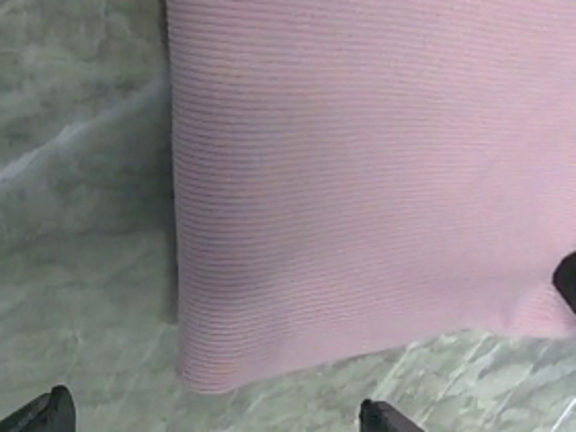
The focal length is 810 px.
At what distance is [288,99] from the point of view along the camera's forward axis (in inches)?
7.11

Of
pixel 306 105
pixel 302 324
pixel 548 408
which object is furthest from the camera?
pixel 548 408

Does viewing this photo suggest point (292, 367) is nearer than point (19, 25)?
No

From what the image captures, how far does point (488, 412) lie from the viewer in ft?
0.966

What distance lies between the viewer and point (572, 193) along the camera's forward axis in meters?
0.247

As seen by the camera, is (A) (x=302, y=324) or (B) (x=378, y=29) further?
(A) (x=302, y=324)

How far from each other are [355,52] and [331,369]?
10.1 cm

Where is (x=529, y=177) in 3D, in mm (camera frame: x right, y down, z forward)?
(69, -11, 235)

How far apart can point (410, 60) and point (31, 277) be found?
0.333ft

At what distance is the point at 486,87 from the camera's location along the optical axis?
210 mm

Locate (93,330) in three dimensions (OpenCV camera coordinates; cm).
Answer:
(-4.8, 2.8, 19.4)

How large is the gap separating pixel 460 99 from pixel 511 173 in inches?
1.34

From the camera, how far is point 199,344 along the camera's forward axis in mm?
193

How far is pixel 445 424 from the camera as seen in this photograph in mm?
284

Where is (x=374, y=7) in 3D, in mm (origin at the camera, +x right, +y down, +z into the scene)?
(19, -45, 184)

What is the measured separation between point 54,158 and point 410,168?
90 mm

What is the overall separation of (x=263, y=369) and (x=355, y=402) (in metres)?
0.059

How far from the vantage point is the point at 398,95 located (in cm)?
19.7

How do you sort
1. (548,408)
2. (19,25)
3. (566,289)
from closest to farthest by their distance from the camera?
(19,25), (566,289), (548,408)

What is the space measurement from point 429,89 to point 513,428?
0.164 meters

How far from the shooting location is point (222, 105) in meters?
0.174

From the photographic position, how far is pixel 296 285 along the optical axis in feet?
0.665
